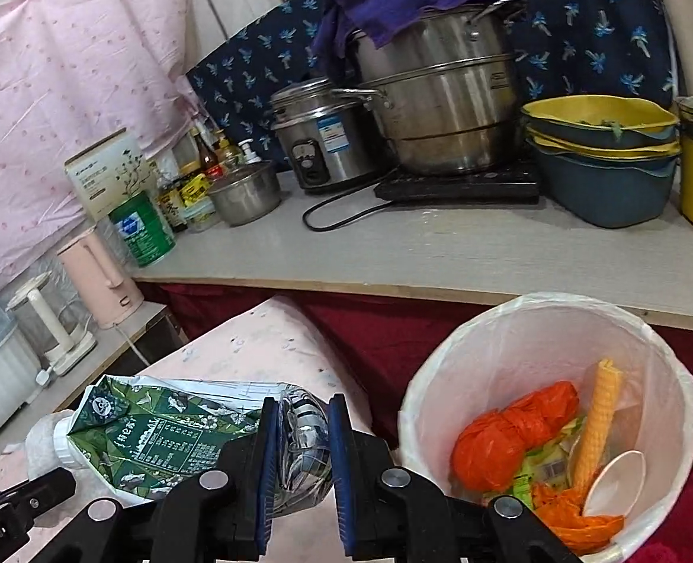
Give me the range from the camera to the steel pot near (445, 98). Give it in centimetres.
About 47.0 centimetres from the camera.

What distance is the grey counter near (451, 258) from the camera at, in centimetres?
About 43.3 centimetres.

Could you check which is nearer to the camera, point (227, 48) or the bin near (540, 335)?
The bin near (540, 335).

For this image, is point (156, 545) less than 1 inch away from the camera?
No.

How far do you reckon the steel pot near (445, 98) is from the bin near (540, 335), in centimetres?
It comes to 34.6 centimetres.

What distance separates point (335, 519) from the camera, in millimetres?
Its depth is about 230 millimetres.

